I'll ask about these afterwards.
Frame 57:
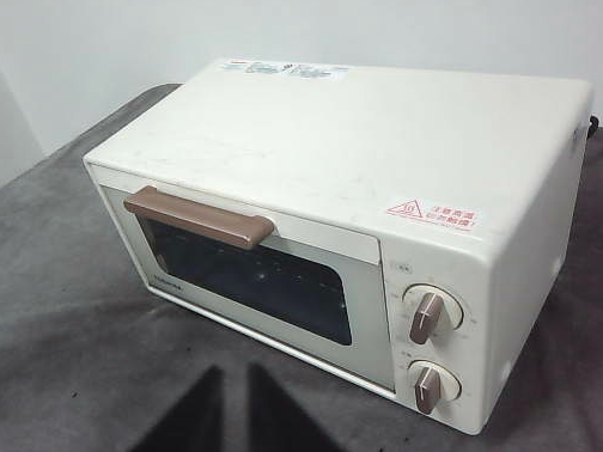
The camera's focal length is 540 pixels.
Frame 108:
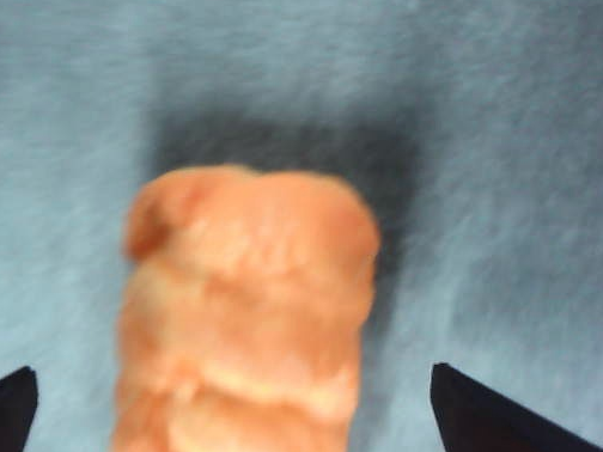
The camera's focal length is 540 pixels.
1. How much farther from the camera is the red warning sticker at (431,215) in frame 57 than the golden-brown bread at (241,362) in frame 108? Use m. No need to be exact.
0.22m
